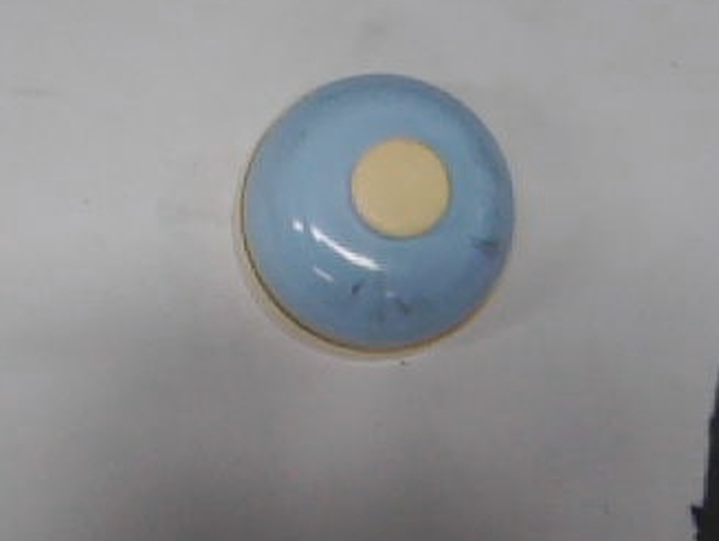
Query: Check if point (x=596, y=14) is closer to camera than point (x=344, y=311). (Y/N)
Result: N.
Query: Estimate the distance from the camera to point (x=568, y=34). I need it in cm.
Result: From the viewpoint of this photo, point (x=568, y=34) is 26.6 cm away.
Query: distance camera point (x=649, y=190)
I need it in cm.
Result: Seen from the camera, point (x=649, y=190) lies at a depth of 26.3 cm.
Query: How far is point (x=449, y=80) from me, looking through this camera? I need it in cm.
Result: The distance between the lens and point (x=449, y=80) is 26.1 cm.
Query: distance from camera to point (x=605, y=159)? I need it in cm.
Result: Judging by eye, point (x=605, y=159) is 26.2 cm from the camera.
